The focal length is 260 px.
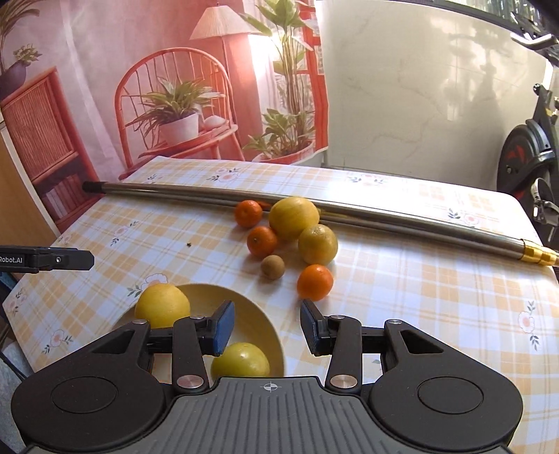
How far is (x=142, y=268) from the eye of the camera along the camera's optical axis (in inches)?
13.53

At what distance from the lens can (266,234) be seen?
310 millimetres

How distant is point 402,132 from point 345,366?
4.638 ft

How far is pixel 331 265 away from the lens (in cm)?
30.1

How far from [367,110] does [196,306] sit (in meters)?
1.293

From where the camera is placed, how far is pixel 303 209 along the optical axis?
0.310 m

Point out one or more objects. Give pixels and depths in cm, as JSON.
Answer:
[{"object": "table", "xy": [437, 314], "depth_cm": 22.4}]

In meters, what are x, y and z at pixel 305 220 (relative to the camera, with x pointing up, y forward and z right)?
(0.029, 0.310, 0.044)

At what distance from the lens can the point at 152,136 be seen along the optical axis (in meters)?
0.732

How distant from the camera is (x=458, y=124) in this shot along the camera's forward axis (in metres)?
0.964

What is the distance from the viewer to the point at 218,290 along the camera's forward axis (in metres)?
0.264

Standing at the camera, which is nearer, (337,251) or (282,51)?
(337,251)

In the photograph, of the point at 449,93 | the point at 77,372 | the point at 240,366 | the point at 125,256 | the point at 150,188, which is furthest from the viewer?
the point at 449,93

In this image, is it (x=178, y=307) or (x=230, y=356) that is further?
(x=178, y=307)

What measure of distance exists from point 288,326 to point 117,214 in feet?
1.376

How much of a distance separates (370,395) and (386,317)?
0.697 ft

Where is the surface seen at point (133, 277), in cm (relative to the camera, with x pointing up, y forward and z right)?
(-4.7, 33.2, -19.1)

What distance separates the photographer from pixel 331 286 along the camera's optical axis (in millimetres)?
253
